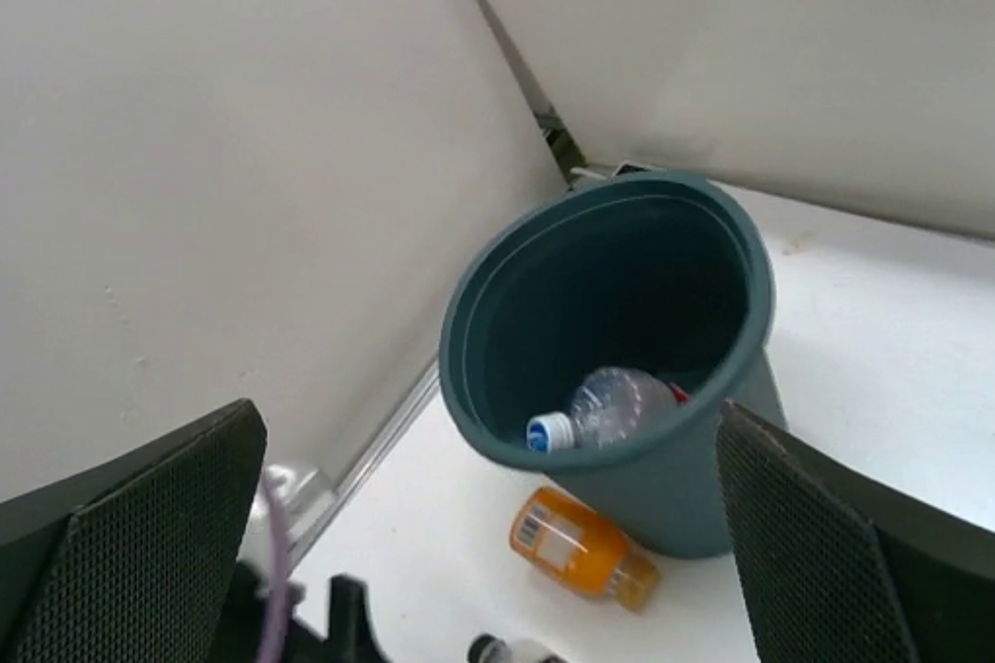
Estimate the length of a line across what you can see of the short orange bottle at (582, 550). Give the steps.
Actual span ≈ 12.4 cm
Edges: (519, 510), (651, 594)
Span in pixels = √((651 − 519)² + (594 − 510)²) = 156 px
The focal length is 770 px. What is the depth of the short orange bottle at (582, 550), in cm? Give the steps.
Distance = focal length × actual span / span in pixels = 770 × 12.4 / 156 = 61.2 cm
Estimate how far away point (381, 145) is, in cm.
81.3
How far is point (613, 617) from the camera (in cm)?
62.6
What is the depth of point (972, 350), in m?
0.615
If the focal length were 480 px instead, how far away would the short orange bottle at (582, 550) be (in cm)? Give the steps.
Distance = focal length × actual span / span in pixels = 480 × 12.4 / 156 = 38.2 cm
